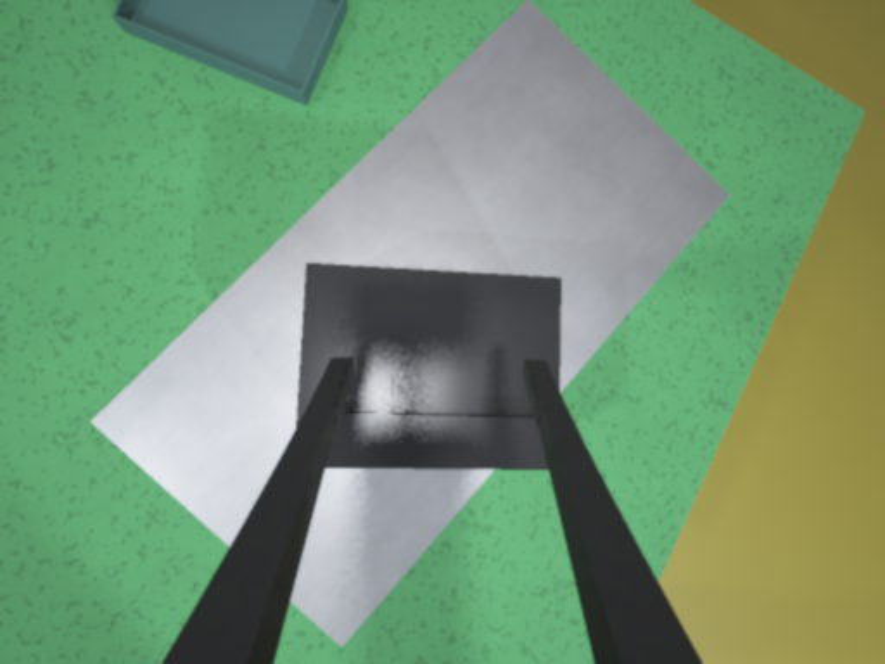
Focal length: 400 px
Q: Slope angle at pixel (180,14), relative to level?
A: approx. 0 deg
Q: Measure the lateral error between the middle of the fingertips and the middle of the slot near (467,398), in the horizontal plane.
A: approx. 31 millimetres
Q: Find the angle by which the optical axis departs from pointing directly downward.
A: approx. 7 deg
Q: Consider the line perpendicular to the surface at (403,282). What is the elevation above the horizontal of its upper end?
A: approx. 90 deg
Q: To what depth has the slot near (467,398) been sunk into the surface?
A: approx. 7 millimetres
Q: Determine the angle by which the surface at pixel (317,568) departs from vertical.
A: approx. 90 deg
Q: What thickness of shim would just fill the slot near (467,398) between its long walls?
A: approx. 20 millimetres
